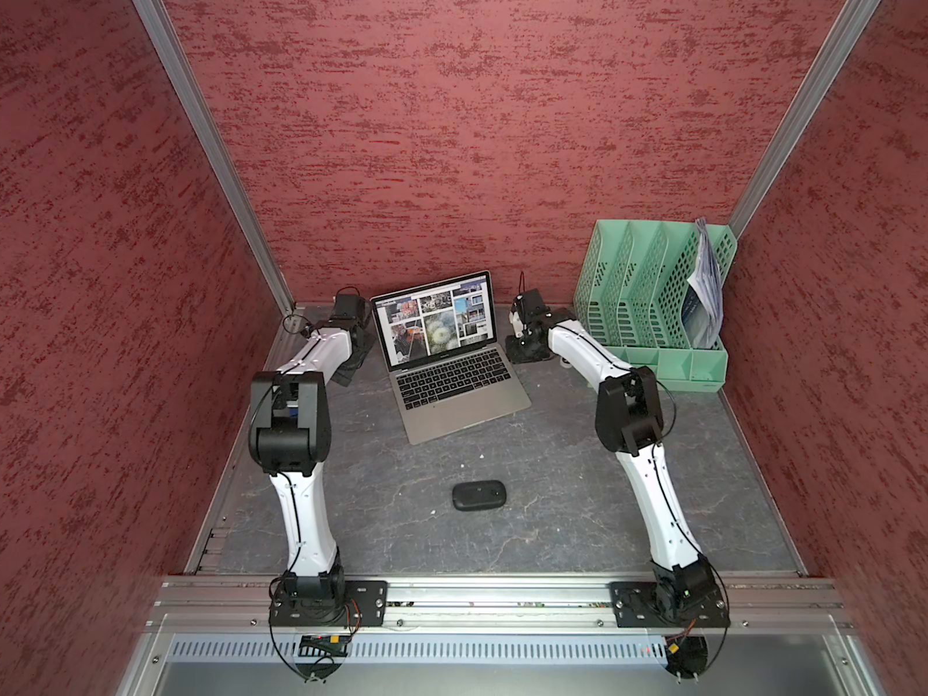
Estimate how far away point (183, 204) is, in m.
0.821
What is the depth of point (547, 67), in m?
0.788
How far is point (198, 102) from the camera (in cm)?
81.5
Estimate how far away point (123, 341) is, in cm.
67.8
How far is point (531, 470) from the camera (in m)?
0.920
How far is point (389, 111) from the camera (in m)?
0.849
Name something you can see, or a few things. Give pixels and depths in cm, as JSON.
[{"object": "black wireless mouse", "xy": [473, 494], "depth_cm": 86.8}, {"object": "papers in organizer", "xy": [703, 307], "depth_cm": 96.2}, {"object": "aluminium front rail", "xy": [462, 606], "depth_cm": 77.4}]
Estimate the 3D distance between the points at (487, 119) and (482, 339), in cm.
52.0
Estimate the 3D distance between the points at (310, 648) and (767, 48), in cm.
135.5
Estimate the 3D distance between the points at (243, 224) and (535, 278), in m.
0.766
